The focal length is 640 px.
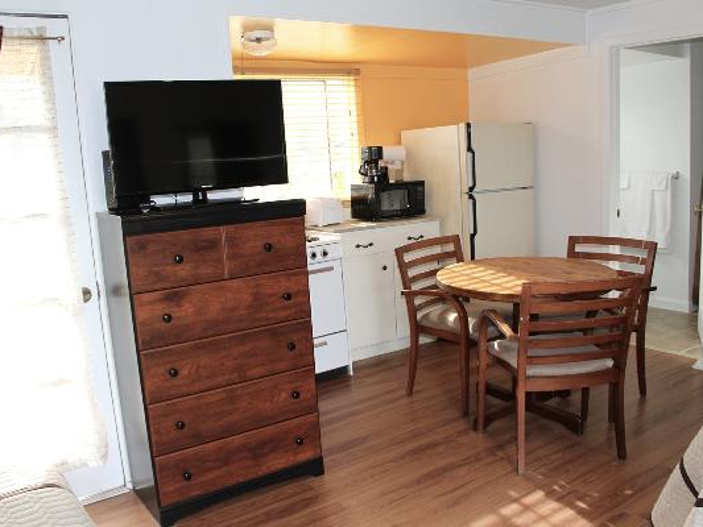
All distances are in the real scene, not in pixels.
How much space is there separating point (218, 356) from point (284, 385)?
13.8 inches

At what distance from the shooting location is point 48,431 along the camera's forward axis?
9.05 feet

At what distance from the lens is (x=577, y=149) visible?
4836 millimetres

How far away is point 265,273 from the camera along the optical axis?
9.09ft

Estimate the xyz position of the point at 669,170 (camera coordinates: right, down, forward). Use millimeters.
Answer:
(2702, -791, 5459)

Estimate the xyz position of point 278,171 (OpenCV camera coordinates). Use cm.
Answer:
(-34, -43, 300)

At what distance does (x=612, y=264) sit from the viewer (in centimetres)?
474

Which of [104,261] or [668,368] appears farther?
[668,368]

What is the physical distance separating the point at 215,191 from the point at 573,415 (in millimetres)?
2119

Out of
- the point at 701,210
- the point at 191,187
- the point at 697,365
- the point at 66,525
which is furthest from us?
the point at 701,210

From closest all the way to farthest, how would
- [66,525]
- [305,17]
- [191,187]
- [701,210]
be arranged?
1. [66,525]
2. [191,187]
3. [305,17]
4. [701,210]

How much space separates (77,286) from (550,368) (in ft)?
6.99

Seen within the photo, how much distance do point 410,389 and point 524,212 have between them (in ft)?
6.36

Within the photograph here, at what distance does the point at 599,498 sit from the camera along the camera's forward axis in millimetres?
2670

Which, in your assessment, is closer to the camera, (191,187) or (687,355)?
(191,187)

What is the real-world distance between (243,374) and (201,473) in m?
0.45

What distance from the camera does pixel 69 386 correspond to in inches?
110

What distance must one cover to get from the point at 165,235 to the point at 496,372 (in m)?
2.56

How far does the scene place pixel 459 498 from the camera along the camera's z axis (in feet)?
8.99

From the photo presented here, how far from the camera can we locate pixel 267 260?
9.08ft

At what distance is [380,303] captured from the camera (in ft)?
15.2

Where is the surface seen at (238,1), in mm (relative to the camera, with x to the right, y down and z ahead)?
(-555, -1281, 3122)

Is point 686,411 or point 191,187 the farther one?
point 686,411
